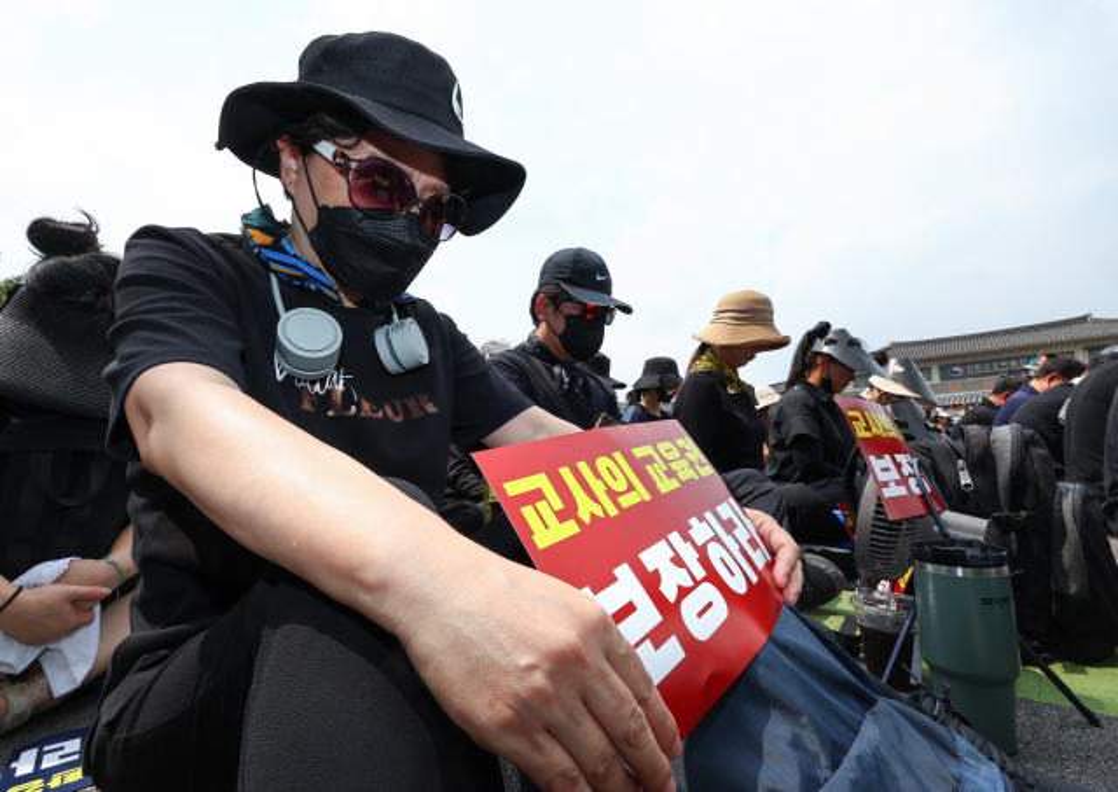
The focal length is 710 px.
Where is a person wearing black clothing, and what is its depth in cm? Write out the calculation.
Location: (739, 413)
Edges: (715, 308), (820, 584)
Apparent size = √((820 − 715)² + (584 − 308)²) = 295 px
Physical size ≈ 84.7 cm
Distance from the camera = focal length × physical size / apparent size = 710 × 84.7 / 295 = 203.9 cm
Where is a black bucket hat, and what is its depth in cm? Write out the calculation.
Location: (381, 100)
Edges: (231, 93), (521, 166)
Apparent size = √((521 − 231)² + (166 − 93)²) = 299 px
Physical size ≈ 31.5 cm
Distance from the camera = focal length × physical size / apparent size = 710 × 31.5 / 299 = 74.8 cm
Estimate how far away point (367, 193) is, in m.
0.74
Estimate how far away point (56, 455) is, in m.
1.20
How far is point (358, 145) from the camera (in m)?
0.75
